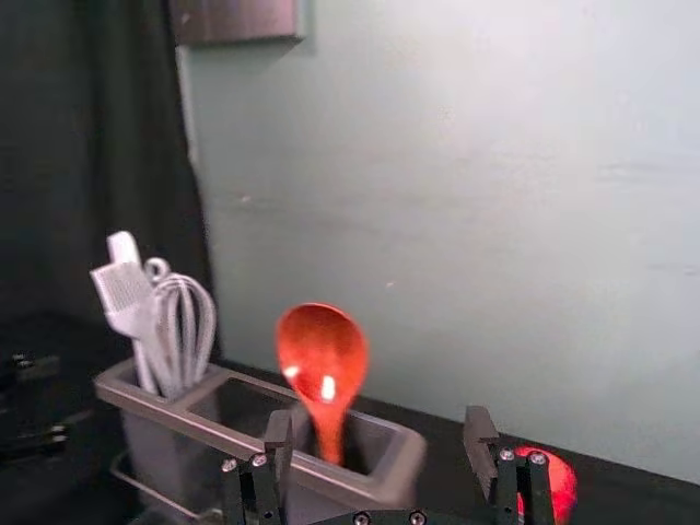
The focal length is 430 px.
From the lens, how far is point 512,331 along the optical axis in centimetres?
77.4

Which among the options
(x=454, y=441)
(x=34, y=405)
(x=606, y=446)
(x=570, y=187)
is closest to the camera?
(x=454, y=441)

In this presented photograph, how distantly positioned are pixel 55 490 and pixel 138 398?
0.705ft

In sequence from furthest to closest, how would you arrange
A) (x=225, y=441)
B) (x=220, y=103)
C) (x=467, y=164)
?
(x=220, y=103)
(x=467, y=164)
(x=225, y=441)

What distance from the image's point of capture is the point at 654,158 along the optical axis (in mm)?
615

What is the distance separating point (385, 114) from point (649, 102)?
0.388 m

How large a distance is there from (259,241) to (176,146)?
0.841ft

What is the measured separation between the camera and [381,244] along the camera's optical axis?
819mm

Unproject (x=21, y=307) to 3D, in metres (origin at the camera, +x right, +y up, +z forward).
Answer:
(-0.573, -0.077, 0.745)

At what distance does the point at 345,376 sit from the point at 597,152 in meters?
0.575

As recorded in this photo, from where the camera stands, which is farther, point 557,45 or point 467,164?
point 467,164

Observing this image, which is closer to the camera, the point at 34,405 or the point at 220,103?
the point at 34,405

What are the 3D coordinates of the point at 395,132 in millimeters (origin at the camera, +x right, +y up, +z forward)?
(80, 227, 748)

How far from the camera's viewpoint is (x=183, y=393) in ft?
0.979

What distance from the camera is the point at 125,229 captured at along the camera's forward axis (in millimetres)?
863

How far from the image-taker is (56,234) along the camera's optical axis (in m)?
0.765

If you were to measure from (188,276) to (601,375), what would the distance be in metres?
0.840

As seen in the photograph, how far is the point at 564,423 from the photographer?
788mm

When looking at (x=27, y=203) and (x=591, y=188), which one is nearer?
(x=591, y=188)

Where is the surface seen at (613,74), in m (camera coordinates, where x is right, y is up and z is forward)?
(0.374, 0.268, 0.605)

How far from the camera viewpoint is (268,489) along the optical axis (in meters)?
0.121

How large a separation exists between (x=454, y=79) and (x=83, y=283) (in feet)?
2.527

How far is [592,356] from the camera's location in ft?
2.398
